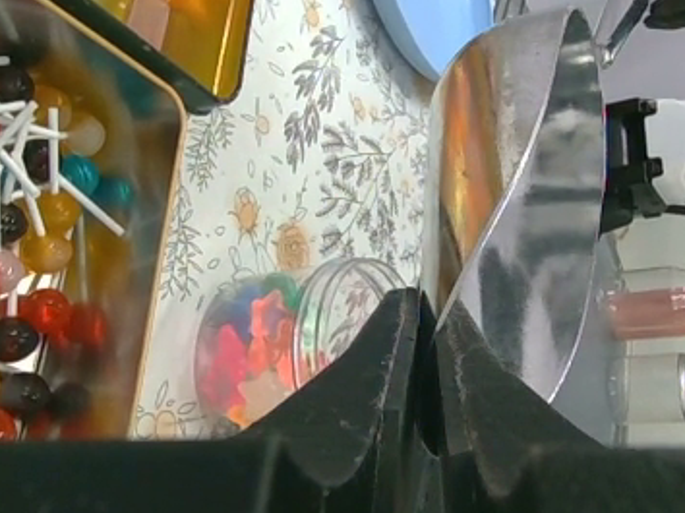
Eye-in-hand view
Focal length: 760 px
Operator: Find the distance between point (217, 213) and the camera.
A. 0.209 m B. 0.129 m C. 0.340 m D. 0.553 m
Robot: C
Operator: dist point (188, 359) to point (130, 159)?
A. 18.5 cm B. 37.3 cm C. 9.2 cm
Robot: C
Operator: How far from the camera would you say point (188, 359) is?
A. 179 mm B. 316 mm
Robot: B
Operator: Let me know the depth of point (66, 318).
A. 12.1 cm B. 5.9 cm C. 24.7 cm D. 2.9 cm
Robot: C
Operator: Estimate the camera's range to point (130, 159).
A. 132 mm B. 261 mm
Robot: B
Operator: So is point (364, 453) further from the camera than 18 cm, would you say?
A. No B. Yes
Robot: A
